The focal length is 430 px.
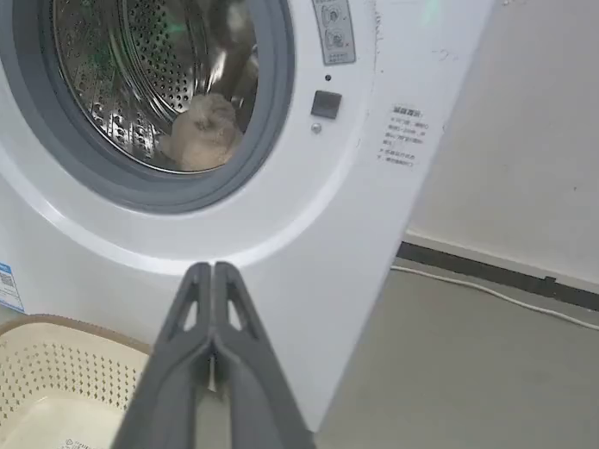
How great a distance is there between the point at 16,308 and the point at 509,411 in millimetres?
870

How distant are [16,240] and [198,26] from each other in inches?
19.26

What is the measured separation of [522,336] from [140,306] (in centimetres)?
76.0

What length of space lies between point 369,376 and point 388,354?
7.0cm

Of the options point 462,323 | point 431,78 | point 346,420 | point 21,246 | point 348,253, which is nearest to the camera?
point 431,78

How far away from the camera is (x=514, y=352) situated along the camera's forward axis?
2.927 feet

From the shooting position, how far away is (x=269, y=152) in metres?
0.431

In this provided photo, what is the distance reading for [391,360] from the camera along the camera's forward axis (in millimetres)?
812

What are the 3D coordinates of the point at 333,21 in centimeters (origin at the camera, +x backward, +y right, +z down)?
(-36.2, 2.5, -16.3)

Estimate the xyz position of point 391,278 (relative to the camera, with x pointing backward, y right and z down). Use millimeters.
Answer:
(-1016, 201, 124)

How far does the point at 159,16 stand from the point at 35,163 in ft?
1.320

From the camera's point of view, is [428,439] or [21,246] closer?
[21,246]

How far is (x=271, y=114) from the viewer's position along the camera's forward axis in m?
0.407

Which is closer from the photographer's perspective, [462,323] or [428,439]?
[428,439]

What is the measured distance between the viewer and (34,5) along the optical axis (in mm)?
430

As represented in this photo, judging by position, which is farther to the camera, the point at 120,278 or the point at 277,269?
the point at 120,278

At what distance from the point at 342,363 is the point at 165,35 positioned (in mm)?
652

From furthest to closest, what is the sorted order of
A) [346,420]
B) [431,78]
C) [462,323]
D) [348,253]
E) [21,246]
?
[462,323]
[346,420]
[21,246]
[348,253]
[431,78]

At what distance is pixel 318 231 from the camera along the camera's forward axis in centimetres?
44.0

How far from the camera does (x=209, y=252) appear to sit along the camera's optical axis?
50.5cm

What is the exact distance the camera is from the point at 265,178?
44.5 centimetres

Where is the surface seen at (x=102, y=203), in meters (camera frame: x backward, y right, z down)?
(-0.513, -0.255, -0.029)

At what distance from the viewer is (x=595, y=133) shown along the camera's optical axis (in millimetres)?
869
